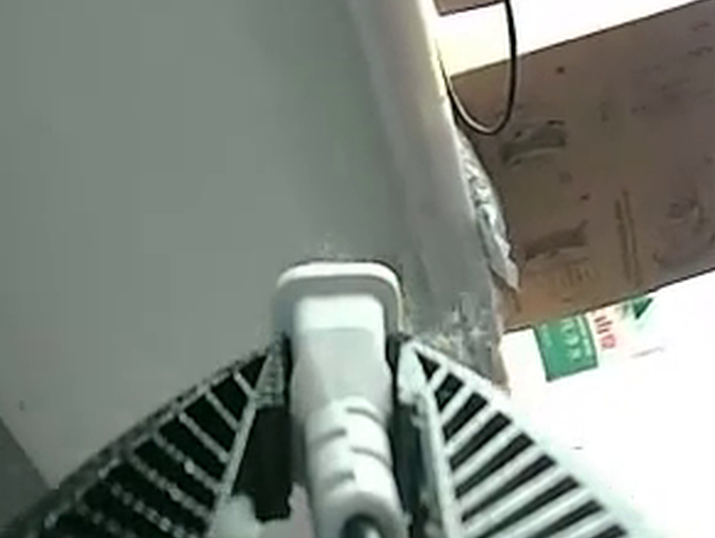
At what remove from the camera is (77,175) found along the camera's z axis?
0.497 metres

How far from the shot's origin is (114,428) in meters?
0.600

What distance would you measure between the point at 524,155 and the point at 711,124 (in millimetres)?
104

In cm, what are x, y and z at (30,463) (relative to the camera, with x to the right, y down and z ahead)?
(-17.7, 10.5, 61.0)

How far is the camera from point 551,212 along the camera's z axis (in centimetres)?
60.9

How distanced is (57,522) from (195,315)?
46.6 cm

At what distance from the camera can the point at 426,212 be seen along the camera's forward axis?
0.519 m

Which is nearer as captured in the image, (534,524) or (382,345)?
(534,524)

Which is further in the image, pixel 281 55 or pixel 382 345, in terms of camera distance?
pixel 281 55

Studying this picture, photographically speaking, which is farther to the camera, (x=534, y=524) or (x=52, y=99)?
(x=52, y=99)

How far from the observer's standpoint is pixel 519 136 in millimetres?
582

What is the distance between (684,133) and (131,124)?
298mm

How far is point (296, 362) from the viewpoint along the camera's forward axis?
0.136 meters

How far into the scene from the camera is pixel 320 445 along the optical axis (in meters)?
0.121

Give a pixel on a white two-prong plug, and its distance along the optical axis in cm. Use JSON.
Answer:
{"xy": [332, 313], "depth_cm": 14.1}

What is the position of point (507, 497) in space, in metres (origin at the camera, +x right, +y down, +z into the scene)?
(0.014, 0.021, 0.105)

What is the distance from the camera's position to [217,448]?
11.5 cm

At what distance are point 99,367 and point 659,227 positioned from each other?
0.315 meters
